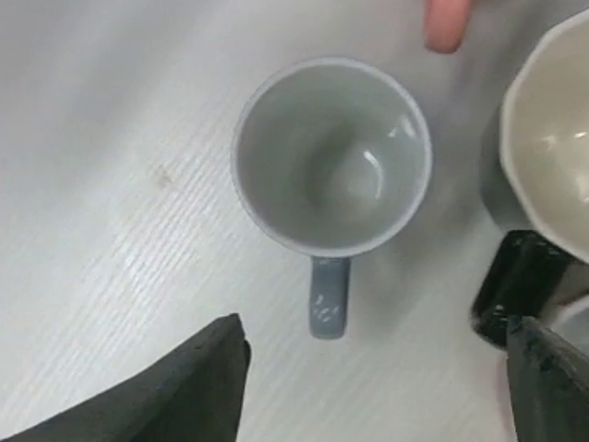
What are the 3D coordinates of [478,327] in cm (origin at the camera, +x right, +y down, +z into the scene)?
(6.1, 3.5, 22.6)

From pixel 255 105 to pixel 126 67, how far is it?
0.119 m

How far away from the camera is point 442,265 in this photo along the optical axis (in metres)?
0.319

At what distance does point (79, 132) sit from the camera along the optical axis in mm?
344

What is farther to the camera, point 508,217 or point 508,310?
point 508,217

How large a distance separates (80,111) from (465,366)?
21.4 cm

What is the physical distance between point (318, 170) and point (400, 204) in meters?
0.080

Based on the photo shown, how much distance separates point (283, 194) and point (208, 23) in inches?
4.03

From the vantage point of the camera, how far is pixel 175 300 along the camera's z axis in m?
0.333

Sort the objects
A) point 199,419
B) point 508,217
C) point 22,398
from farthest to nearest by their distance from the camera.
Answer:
point 22,398 → point 508,217 → point 199,419

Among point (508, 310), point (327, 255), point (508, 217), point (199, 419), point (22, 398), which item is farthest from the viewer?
point (22, 398)

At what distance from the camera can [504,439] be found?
0.309m

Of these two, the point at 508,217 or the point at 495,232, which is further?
the point at 495,232

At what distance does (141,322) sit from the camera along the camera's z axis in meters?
0.334

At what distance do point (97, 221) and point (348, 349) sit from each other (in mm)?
131

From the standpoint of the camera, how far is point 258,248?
33.0 cm

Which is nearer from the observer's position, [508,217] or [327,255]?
[327,255]

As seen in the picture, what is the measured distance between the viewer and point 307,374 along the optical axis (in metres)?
0.323

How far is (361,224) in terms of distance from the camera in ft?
1.024

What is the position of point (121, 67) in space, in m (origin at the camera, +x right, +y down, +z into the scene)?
(-0.079, -0.071, 0.343)

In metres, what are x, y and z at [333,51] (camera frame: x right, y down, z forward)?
(0.019, -0.079, 0.332)

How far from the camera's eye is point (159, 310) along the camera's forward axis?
334 mm

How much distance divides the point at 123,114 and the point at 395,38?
13.2 centimetres
